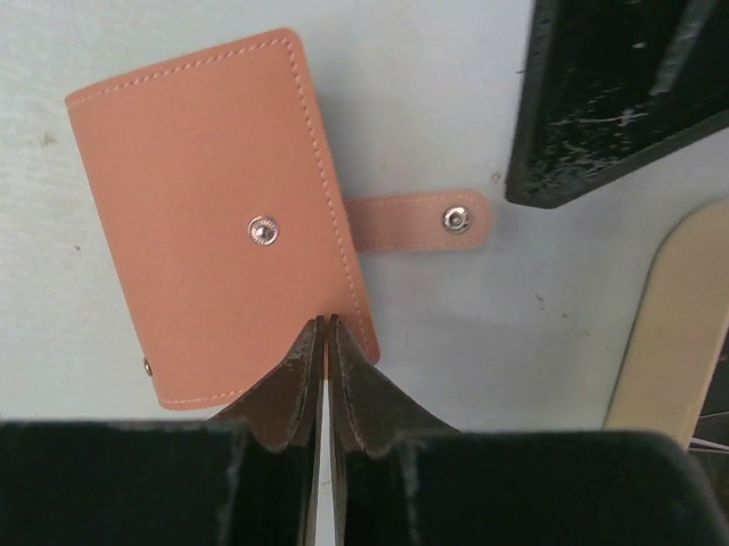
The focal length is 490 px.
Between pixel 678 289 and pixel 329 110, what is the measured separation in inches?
6.18

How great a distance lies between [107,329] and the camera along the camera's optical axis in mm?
170

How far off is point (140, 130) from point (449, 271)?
12.5 centimetres

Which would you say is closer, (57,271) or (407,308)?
(57,271)

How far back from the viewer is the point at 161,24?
15.4 centimetres

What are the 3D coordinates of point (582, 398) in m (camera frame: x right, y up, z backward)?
(0.101, -0.059, -0.236)

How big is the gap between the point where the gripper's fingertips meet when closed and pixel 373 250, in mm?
47

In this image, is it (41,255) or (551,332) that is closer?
(41,255)

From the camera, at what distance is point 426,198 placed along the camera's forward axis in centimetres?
17.7

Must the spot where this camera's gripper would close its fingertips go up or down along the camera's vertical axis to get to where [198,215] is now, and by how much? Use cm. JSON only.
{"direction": "up", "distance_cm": 3.4}

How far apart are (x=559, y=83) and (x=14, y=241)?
168 mm

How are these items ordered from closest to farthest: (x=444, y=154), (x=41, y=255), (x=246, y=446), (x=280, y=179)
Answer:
(x=246, y=446) → (x=280, y=179) → (x=41, y=255) → (x=444, y=154)

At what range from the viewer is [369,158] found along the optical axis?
0.182 m

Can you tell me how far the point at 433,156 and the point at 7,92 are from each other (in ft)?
0.478

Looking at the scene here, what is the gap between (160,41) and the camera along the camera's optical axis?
15.5 centimetres

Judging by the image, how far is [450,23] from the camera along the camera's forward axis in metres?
0.180

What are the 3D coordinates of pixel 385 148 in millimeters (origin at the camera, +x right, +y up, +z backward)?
(7, 46, -183)

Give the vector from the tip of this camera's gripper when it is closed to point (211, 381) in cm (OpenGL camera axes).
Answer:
(-3.6, -1.8, -0.4)

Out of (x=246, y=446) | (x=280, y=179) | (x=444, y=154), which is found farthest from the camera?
(x=444, y=154)

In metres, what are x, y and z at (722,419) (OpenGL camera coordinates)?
(0.166, -0.068, -0.238)

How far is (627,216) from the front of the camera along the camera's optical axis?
8.63 inches

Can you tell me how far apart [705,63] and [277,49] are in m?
0.094

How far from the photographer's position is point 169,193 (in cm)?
13.7

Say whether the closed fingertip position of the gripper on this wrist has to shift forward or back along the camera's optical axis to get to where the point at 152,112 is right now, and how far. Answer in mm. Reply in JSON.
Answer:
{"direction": "back", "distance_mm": 18}

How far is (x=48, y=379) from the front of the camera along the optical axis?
168 millimetres

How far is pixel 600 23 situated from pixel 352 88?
0.101 meters

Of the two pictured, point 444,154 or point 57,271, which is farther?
point 444,154
